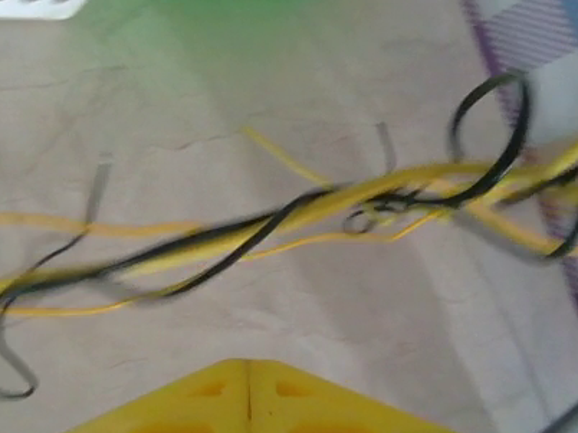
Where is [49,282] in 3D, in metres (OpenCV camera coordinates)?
(-0.101, 0.028, 0.232)

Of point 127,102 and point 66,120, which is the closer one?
point 66,120

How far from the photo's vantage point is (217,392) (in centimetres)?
8.2

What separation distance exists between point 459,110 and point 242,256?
1.034 feet

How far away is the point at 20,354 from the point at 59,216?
60mm

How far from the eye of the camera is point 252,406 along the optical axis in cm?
7.6

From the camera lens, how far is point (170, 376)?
0.259 meters

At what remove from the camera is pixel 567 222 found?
679 mm

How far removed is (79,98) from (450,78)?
0.411 m

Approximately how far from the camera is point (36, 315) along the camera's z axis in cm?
22.5

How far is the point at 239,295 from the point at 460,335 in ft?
0.692

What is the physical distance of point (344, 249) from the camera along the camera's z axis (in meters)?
0.373

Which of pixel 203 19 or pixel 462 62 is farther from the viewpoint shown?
pixel 462 62

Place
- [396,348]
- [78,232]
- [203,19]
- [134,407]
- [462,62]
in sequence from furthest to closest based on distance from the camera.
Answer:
1. [462,62]
2. [396,348]
3. [203,19]
4. [78,232]
5. [134,407]

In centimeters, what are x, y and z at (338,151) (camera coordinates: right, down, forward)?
(3.5, -4.6, 40.2)

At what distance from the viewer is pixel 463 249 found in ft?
1.578

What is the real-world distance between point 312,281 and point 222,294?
0.229 feet

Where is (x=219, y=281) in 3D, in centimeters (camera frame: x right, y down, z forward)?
(-3.6, 3.3, 29.4)

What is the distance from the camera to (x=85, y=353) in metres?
0.234

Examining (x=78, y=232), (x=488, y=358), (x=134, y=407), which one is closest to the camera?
(x=134, y=407)

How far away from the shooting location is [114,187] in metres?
0.266

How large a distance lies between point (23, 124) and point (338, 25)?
0.289 meters

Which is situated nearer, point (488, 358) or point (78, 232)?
point (78, 232)
